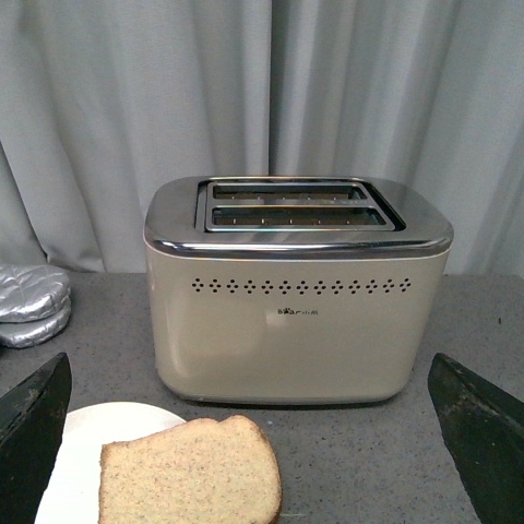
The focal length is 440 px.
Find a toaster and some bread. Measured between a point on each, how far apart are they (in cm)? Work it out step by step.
Toaster: pixel (294, 284), depth ≈ 33.4 cm
Bread: pixel (206, 469), depth ≈ 33.3 cm
Gap across the image ≈ 15.8 cm
Depth gap = 33.4 - 33.3 = 0.1 cm
Total distance = sqrt(gap across the image^2 + depth gap^2) = sqrt(15.8^2 + 0.1^2) = 15.8 cm
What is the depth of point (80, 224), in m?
0.594
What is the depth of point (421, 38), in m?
0.474
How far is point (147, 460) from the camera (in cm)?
34.9
